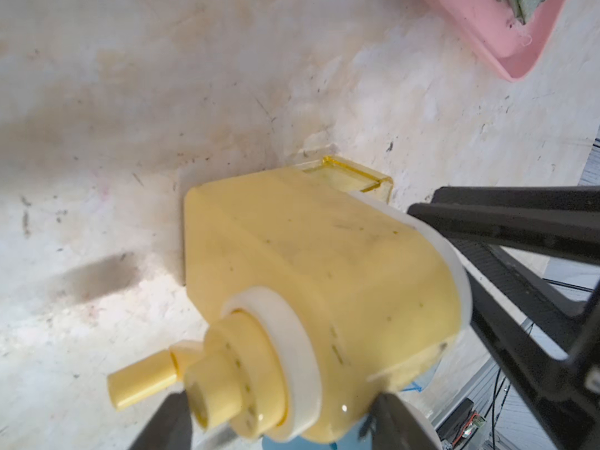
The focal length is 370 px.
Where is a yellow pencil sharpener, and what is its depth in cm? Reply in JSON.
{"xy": [319, 296], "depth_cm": 8.8}
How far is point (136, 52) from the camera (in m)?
0.108
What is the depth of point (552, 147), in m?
0.391
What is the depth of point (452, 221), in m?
0.135
